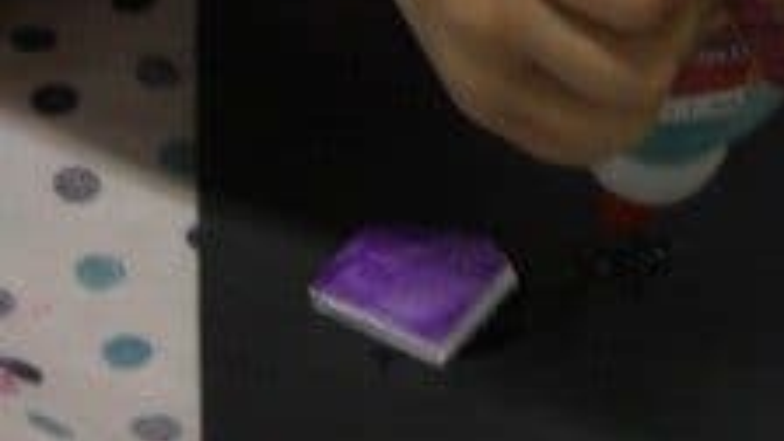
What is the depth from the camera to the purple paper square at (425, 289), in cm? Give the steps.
Edges: (309, 290), (515, 289)
True span parallel to the image plane ≈ 4.1 cm
Span in the image = sqrt((515 - 309)^2 + (290 - 289)^2) = 206 px
Focal length ≈ 5880 px
Distance = focal length * true span / span in the image = 5880 * 4.1 / 206 = 117.0 cm
